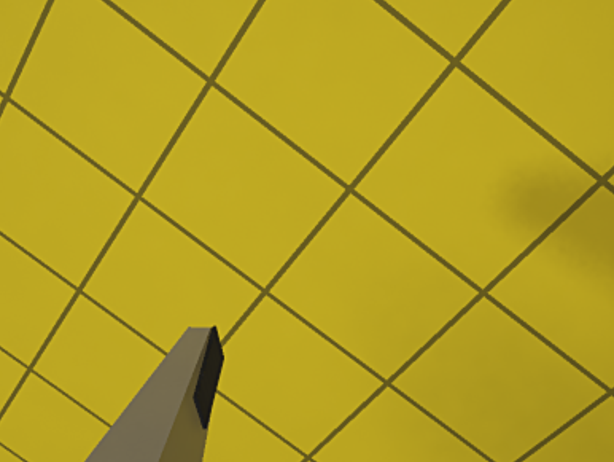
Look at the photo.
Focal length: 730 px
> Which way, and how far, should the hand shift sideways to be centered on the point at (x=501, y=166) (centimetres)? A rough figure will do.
From here, 1 centimetre to the right.
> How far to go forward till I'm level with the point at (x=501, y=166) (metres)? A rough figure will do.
About 0.05 metres, forward only.
